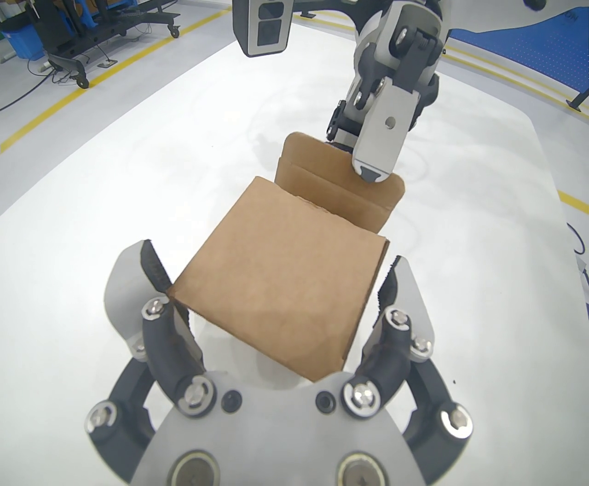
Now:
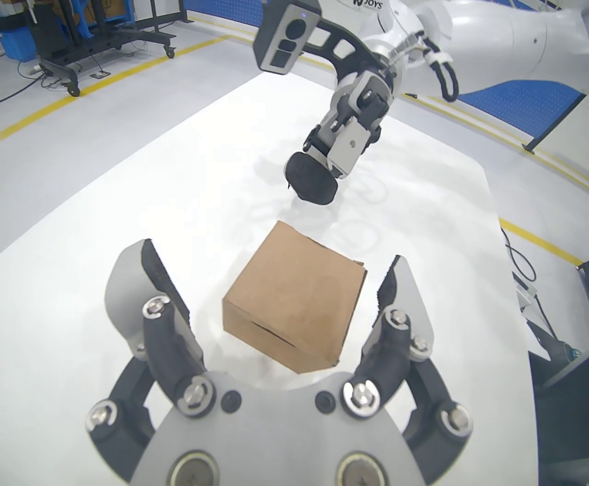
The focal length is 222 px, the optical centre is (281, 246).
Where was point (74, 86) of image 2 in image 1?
[83, 78]
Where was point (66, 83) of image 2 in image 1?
[74, 75]
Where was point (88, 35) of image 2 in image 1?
[92, 25]
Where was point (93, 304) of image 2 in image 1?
[57, 300]
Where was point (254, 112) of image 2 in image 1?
[249, 70]
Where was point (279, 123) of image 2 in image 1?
[279, 78]
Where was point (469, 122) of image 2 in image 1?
[507, 77]
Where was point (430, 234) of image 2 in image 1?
[472, 199]
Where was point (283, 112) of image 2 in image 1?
[284, 67]
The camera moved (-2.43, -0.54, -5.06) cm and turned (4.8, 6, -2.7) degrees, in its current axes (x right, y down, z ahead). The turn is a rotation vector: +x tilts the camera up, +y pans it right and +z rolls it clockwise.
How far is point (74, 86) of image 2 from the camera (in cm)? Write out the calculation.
Same point in image 1: (83, 78)
Lens distortion: too large to triangulate
Depth by eye ≈ 132.3 cm
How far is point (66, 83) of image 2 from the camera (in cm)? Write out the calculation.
Same point in image 1: (74, 75)
Lens distortion: too large to triangulate
Depth by eye ≈ 136.4 cm
